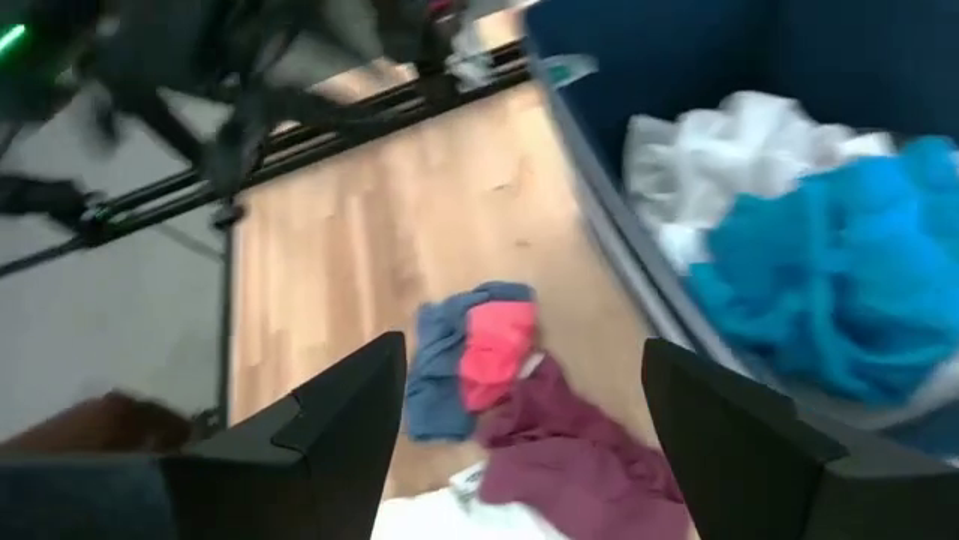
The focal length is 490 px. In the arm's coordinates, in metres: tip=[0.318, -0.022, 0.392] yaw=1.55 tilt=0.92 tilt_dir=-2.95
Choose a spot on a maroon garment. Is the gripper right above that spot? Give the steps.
Maroon garment: at (571, 467)
Spot straight below the gripper: (608, 504)
Gap right in the picture ~ -0.028 m
Gap up in the picture ~ 0.029 m
Picture right, in the arm's axes = (cos(yaw), sin(yaw)) = (cos(1.55), sin(1.55)) = (0.021, 1.000)
Picture up, in the arm's axes = (-sin(yaw), cos(yaw)) = (-1.000, 0.021)
Move = gap right * picture right + gap up * picture up = -0.028 * (0.021, 1.000) + 0.029 * (-1.000, 0.021) = (-0.030, -0.027) m
Target = tip + move = (0.318, -0.022) + (-0.030, -0.027) = (0.288, -0.049) m
Length of the move = sqrt((-0.030)**2 + (-0.027)**2) = 0.040 m
Lined up (within 0.02 m)? 0.040 >= 0.02, so no
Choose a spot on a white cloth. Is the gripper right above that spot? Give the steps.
White cloth: at (444, 515)
Spot straight below the gripper: (608, 504)
Gap right in the picture ~ -0.156 m
Gap up in the picture ~ -0.003 m
Picture right, in the arm's axes = (cos(yaw), sin(yaw)) = (cos(1.55), sin(1.55)) = (0.021, 1.000)
Picture up, in the arm's axes = (-sin(yaw), cos(yaw)) = (-1.000, 0.021)
Move = gap right * picture right + gap up * picture up = -0.156 * (0.021, 1.000) + (-0.003) * (-1.000, 0.021) = (0.000, -0.156) m
Target = tip + move = (0.318, -0.022) + (0.000, -0.156) = (0.318, -0.178) m
Length of the move = sqrt(0.000**2 + (-0.156)**2) = 0.156 m
Lined up (within 0.02 m)? 0.156 >= 0.02, so no
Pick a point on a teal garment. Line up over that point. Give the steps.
Teal garment: at (824, 287)
Spot straight below the gripper: (608, 504)
Gap right in the picture ~ 0.139 m
Gap up in the picture ~ 0.091 m
Picture right, in the arm's axes = (cos(yaw), sin(yaw)) = (cos(1.55), sin(1.55)) = (0.021, 1.000)
Picture up, in the arm's axes = (-sin(yaw), cos(yaw)) = (-1.000, 0.021)
Move = gap right * picture right + gap up * picture up = 0.139 * (0.021, 1.000) + 0.091 * (-1.000, 0.021) = (-0.088, 0.141) m
Target = tip + move = (0.318, -0.022) + (-0.088, 0.141) = (0.230, 0.119) m
Length of the move = sqrt((-0.088)**2 + 0.141**2) = 0.166 m
Already lined up (within 0.02 m)? 0.166 >= 0.02, so no
